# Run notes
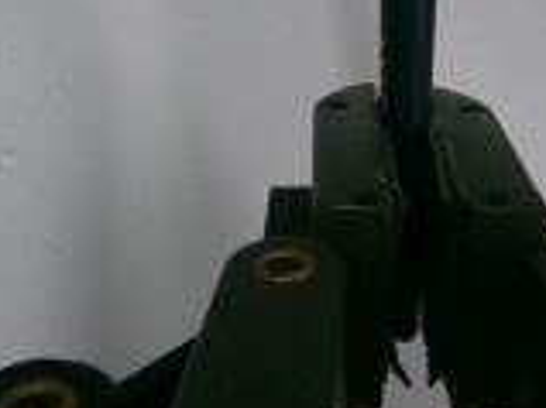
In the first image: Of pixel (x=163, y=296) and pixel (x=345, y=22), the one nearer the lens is pixel (x=163, y=296).
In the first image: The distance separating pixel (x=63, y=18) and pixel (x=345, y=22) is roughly 2.3 in.
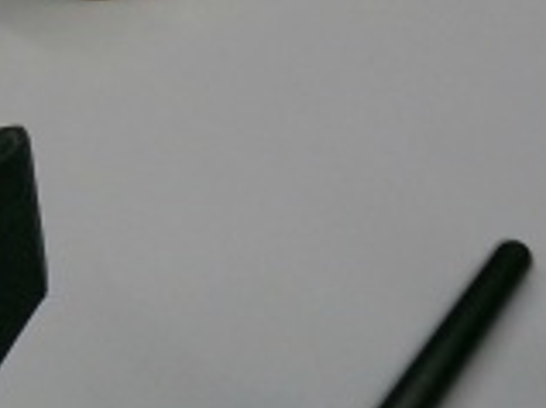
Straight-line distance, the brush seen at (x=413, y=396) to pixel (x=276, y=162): 4.1 in.
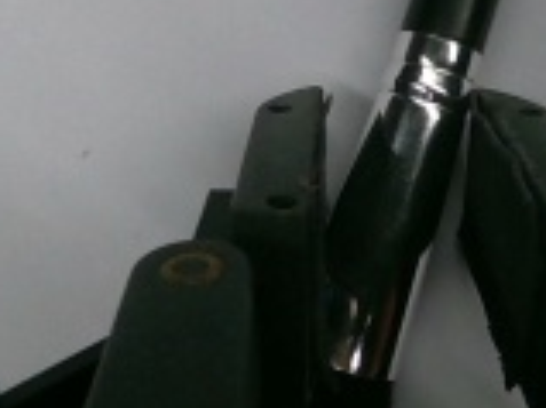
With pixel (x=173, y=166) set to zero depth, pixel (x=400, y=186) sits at -0.9 in.
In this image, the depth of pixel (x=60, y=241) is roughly 4.6 in.
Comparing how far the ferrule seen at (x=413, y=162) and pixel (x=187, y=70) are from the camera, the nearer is the ferrule seen at (x=413, y=162).
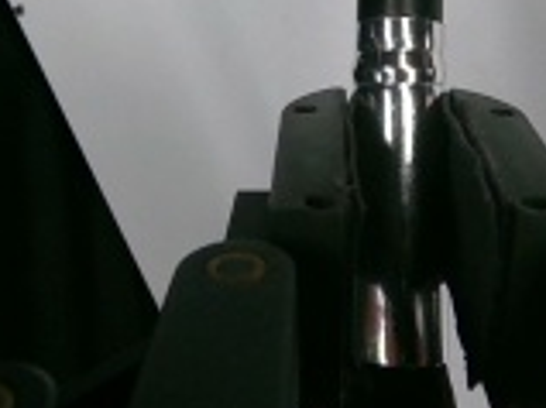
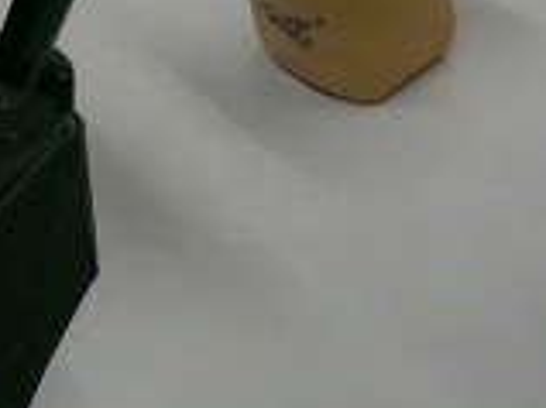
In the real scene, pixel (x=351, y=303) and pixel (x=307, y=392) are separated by 1.2 in, point to point.
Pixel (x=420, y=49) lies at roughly 11.0 in from the camera.
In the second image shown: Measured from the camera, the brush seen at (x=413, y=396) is 6.7 in away.
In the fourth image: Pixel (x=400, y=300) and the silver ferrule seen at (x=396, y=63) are 1.1 in apart.
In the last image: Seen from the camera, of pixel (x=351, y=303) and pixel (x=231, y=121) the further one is pixel (x=231, y=121).
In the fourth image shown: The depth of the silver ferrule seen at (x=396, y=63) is 3.2 in.
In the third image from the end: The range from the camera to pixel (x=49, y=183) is 4.5 in.
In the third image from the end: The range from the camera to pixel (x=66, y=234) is 4.6 in.
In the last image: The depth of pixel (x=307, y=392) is 8.3 in.
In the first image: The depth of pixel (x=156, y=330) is 4.9 in.
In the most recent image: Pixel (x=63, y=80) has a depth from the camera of 7.3 in.
